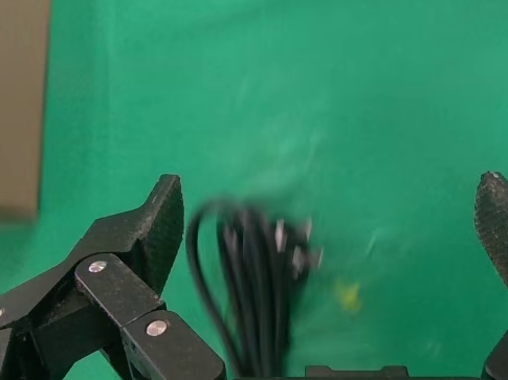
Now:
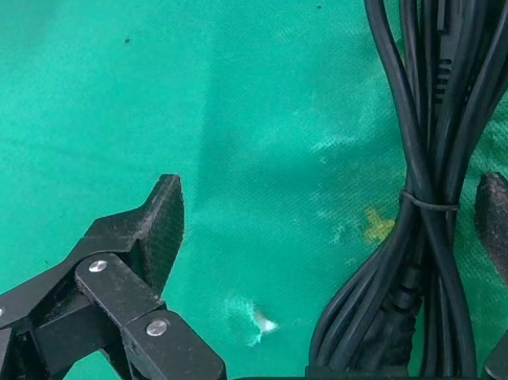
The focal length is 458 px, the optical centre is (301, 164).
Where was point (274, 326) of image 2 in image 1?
out of view
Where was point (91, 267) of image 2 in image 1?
on the gripper
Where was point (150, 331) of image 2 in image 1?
on the gripper
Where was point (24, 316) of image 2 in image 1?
on the gripper
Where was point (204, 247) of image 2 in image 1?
out of view
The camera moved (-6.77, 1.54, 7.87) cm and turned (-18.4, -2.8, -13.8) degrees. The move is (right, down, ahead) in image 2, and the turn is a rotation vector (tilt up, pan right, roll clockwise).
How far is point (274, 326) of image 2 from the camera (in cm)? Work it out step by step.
In image 1: out of view, so can't triangulate
Depth: about 19.8 cm
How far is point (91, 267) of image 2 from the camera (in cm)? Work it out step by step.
In image 1: it moves with the camera, so can't triangulate
Depth: about 10.4 cm
